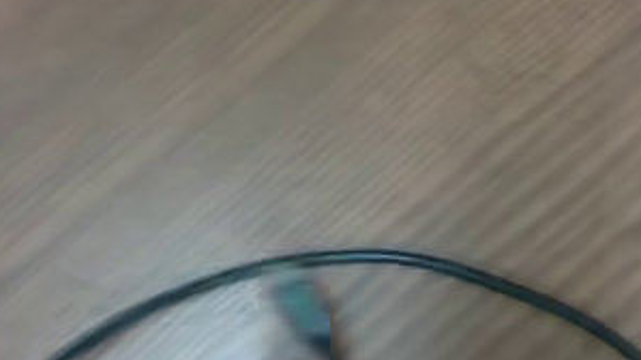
| the spot at pixel 260,20 camera depth (cm) | 28.7 |
| Euclidean distance the spot at pixel 176,121 to the spot at pixel 485,275 (cm) | 13.4 |
| range to the spot at pixel 440,232 (cm) | 26.2 |
